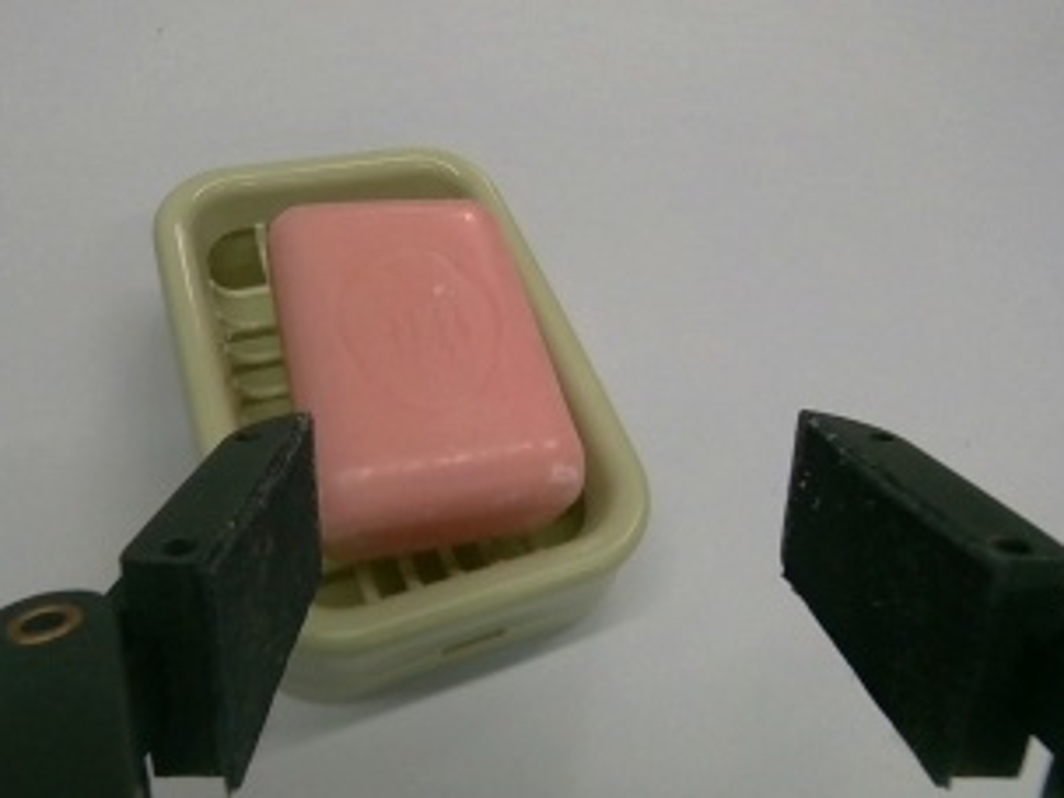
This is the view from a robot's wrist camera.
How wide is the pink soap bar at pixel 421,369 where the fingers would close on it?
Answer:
~5.1 cm
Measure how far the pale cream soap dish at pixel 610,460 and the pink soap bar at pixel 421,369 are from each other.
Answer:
~4.4 cm
